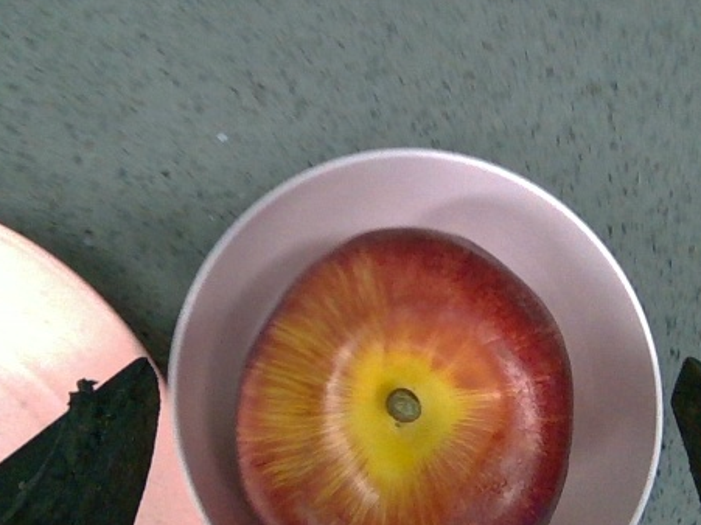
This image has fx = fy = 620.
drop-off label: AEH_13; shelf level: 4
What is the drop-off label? The drop-off label is AEH_13.
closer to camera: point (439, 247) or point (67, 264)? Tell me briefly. Looks like point (439, 247).
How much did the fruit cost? I can't tell the price of the fruit from a photo.
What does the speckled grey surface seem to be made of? It seems to be made of stone or a stone-like composite.
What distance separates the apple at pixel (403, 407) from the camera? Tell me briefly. Maybe 12.1 centimeters.
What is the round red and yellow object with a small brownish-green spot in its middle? It looks like an apple, possibly an artificial one.
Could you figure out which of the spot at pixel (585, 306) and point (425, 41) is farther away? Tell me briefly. Point (425, 41) is deeper.
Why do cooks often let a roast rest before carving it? Resting helps the meat hold on to more of its juices when it is cut.
